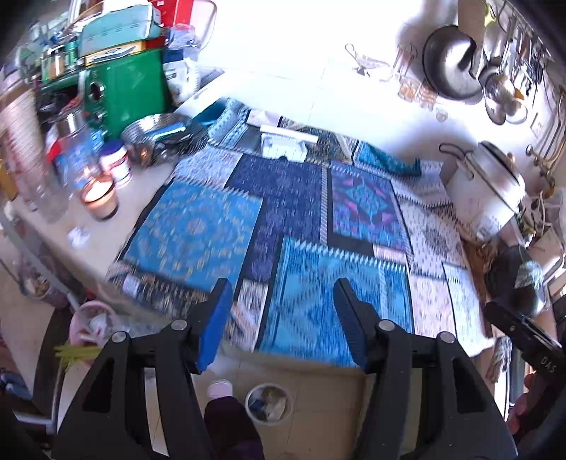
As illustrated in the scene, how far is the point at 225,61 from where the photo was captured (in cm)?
45.9

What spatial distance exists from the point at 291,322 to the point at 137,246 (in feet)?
0.837

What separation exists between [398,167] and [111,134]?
76.5cm

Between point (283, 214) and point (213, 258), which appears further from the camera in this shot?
point (283, 214)

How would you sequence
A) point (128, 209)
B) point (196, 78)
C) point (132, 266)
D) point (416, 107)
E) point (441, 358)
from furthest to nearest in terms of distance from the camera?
1. point (416, 107)
2. point (196, 78)
3. point (128, 209)
4. point (132, 266)
5. point (441, 358)

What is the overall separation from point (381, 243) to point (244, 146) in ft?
1.277

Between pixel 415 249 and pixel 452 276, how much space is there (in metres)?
0.128

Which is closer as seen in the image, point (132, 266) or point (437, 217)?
point (132, 266)

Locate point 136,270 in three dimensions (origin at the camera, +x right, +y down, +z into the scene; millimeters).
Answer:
(-213, 60, 261)

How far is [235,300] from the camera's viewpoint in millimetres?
275

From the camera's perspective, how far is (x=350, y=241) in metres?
0.386

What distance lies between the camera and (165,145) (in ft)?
1.210

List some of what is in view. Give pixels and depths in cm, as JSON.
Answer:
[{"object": "patterned cloth", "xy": [290, 219], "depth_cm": 38.7}, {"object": "trash bin", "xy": [268, 402], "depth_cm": 63.5}]

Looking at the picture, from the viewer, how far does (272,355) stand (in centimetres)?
24.5

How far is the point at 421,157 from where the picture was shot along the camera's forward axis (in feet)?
1.892

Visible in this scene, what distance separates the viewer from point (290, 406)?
61.5 centimetres

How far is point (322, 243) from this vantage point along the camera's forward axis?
37.0 centimetres

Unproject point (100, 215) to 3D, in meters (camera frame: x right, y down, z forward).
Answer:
(-0.316, -0.023, 0.279)
